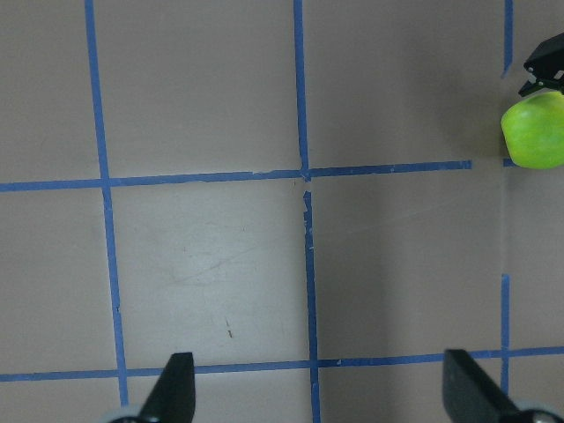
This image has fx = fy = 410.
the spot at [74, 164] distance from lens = 483mm
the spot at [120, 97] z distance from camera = 475mm
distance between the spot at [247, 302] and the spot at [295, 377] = 114mm
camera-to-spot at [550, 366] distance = 515mm
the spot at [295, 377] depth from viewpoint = 513mm
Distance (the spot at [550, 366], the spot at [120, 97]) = 623mm
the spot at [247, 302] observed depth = 503mm
